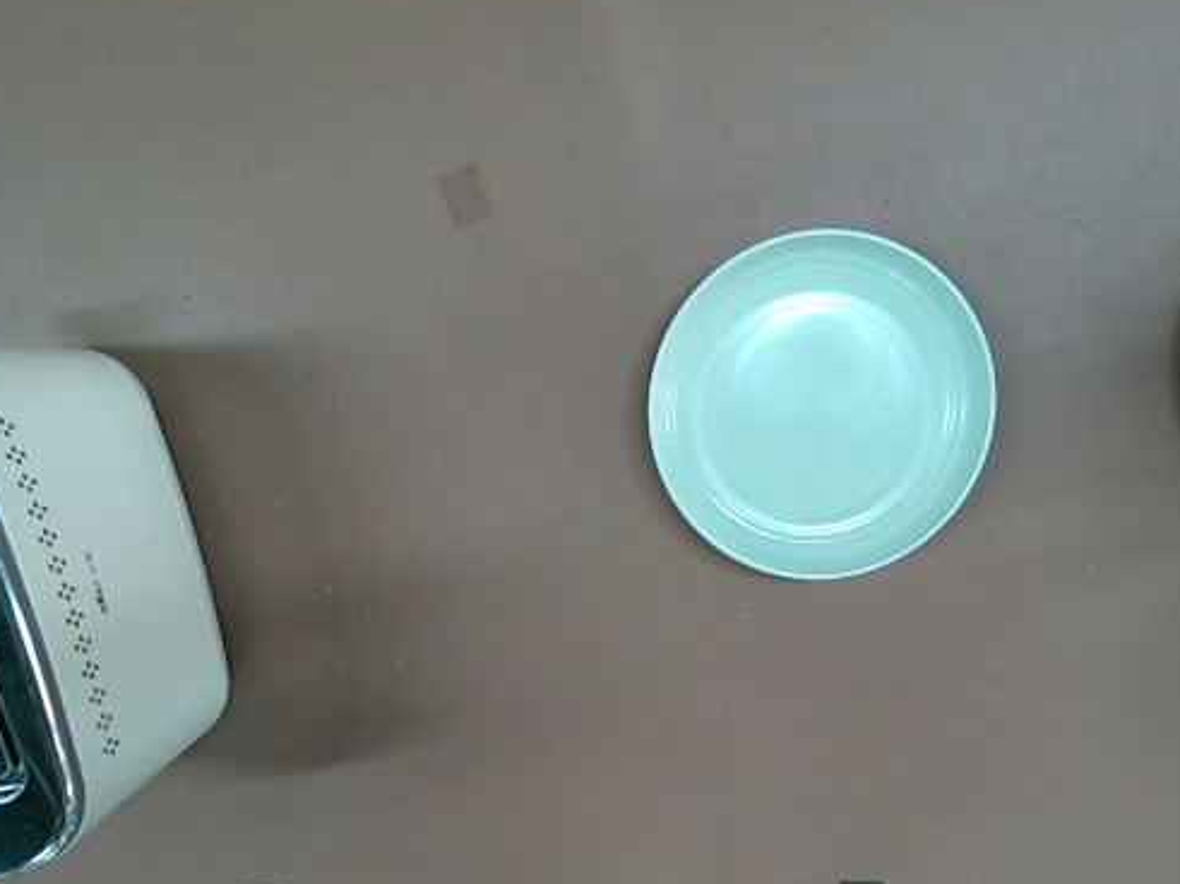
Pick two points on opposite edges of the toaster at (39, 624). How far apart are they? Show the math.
Real span ≈ 25.5 cm
Edges: (39, 351), (39, 863)
Span in the image = 863 − 351 = 512 px
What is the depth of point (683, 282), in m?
0.542
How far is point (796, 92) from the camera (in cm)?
52.0
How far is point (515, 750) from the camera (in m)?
0.604
